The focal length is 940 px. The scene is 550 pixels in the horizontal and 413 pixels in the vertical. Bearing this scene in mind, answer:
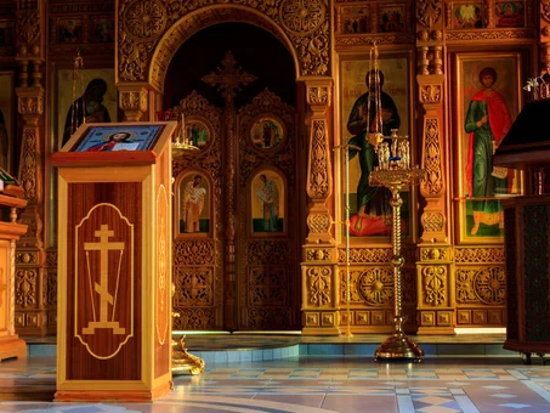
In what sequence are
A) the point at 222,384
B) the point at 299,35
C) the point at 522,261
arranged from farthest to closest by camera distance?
the point at 299,35, the point at 522,261, the point at 222,384

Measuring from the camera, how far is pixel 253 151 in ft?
37.3

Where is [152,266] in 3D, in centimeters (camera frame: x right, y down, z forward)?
(-71, 35, 540)

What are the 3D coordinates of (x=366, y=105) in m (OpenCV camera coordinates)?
(1.05, -1.17, 10.80)

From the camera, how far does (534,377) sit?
690cm

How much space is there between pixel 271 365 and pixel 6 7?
5.86 m

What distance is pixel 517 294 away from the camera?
26.3 feet

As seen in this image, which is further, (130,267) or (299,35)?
(299,35)

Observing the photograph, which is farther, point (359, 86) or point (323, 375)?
point (359, 86)

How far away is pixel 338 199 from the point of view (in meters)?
10.7

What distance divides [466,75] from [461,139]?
742 millimetres

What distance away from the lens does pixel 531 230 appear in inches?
313

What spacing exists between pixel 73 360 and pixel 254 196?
6.14 metres

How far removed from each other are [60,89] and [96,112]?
522 millimetres

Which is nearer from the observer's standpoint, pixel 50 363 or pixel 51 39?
pixel 50 363

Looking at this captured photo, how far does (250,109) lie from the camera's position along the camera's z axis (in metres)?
11.5

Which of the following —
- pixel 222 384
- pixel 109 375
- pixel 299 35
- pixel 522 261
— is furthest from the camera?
pixel 299 35

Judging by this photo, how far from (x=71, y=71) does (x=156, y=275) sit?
6358mm

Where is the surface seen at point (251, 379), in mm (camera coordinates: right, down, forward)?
(-168, 1261, 6815)

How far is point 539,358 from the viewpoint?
8349mm

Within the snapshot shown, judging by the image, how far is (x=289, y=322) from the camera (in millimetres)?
11180

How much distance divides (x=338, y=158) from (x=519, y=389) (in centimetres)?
498

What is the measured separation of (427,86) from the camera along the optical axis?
34.5 ft
